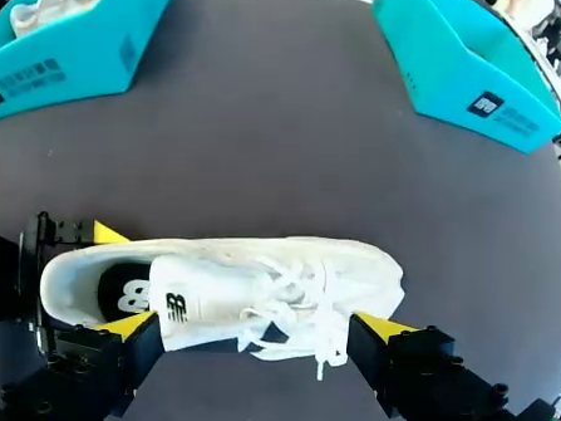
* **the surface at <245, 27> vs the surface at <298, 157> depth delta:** 5.7 centimetres
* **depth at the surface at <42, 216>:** 16.5 centimetres
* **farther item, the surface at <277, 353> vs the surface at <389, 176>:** the surface at <389, 176>
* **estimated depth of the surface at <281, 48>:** 33.9 centimetres
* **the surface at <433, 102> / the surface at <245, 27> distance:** 30.7 centimetres
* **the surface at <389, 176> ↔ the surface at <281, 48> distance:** 23.8 centimetres
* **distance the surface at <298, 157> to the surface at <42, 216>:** 27.0 centimetres
